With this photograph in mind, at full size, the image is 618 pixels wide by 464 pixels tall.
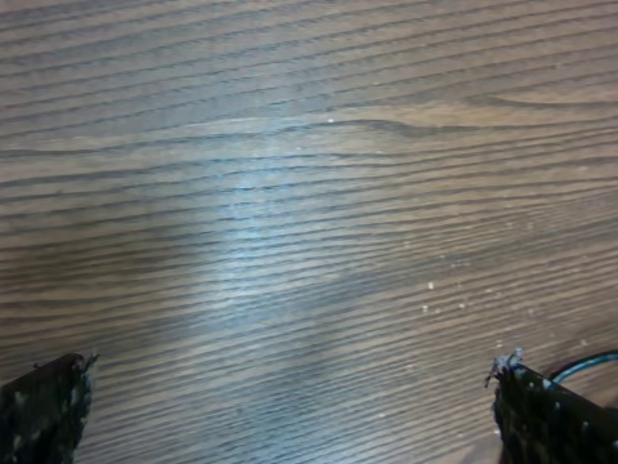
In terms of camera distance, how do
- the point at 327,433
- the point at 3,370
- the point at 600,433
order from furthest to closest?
1. the point at 327,433
2. the point at 3,370
3. the point at 600,433

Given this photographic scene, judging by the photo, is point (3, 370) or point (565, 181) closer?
point (3, 370)

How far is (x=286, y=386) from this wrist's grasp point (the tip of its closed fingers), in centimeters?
8.4

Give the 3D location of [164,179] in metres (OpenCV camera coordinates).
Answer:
(-0.056, -0.020, 0.161)

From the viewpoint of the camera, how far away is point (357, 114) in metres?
0.187

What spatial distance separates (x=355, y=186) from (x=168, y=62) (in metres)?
0.092

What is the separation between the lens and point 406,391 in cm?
19.0

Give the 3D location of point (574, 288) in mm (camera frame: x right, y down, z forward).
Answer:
(139, 29, 222)

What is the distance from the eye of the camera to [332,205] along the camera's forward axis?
0.182 meters

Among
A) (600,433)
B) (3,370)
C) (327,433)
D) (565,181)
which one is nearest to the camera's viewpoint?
(600,433)

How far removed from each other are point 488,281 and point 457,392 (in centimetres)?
5.5

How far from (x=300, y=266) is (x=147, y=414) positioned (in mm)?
82

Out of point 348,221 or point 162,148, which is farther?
point 348,221

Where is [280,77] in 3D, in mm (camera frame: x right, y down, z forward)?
(-12, -65, 177)

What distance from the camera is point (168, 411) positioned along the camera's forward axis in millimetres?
159

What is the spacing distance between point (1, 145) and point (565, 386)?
0.908 feet

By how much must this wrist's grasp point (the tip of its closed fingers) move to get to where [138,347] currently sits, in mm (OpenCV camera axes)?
(-62, 10, 62)

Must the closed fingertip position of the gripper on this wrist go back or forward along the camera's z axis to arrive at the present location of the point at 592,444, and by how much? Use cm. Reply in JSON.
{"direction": "back", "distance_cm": 2.8}

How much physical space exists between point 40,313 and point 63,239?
0.028 meters

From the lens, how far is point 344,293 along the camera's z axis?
183mm

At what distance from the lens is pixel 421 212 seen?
0.195 meters

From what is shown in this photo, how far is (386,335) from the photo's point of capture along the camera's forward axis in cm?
18.8

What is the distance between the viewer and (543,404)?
7.9cm

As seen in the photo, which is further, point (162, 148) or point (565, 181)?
point (565, 181)

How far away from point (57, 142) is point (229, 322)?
0.307 ft

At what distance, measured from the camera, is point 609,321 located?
228 millimetres

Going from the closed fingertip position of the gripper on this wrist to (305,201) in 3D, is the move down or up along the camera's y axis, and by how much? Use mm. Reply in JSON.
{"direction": "up", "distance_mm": 47}
